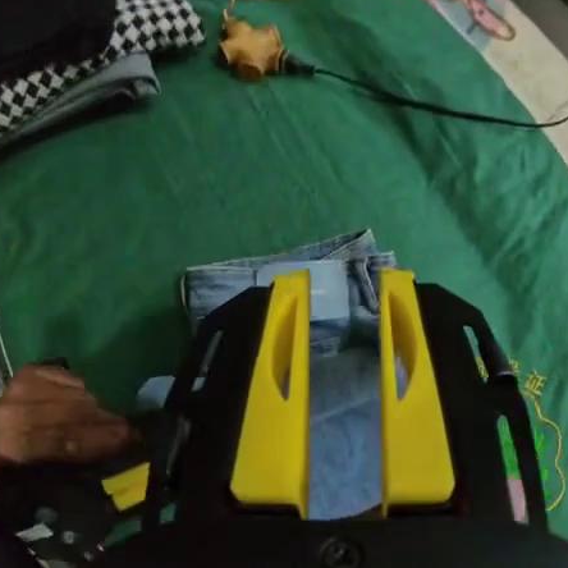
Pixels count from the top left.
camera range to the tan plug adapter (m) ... 0.419
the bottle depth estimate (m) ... Not in this picture.
